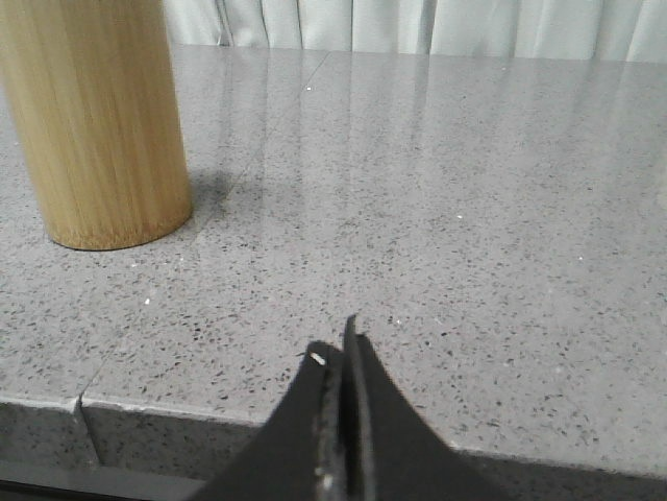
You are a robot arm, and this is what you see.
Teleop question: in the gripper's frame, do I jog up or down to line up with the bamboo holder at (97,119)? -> Move the gripper up.
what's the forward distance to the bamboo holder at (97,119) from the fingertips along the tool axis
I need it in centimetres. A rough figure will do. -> Around 14 centimetres forward.
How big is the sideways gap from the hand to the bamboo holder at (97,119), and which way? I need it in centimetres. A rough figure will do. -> 11 centimetres to the left, roughly.
